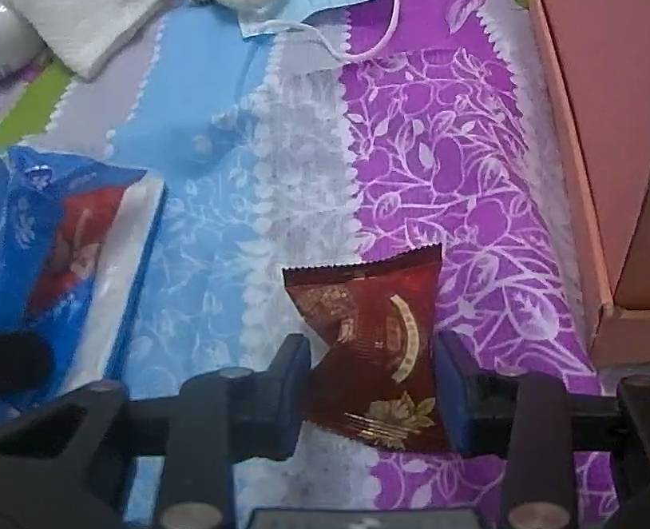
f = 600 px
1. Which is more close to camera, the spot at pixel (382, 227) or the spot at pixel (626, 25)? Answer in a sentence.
Between the spot at pixel (382, 227) and the spot at pixel (626, 25), the one more in the foreground is the spot at pixel (626, 25).
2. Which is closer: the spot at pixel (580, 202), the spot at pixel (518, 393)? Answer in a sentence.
Between the spot at pixel (580, 202) and the spot at pixel (518, 393), the one closer to the camera is the spot at pixel (518, 393).
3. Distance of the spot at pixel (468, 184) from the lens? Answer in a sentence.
The spot at pixel (468, 184) sits 0.208 m from the camera.
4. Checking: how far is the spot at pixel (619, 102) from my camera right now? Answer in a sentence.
The range from the camera to the spot at pixel (619, 102) is 0.133 m.
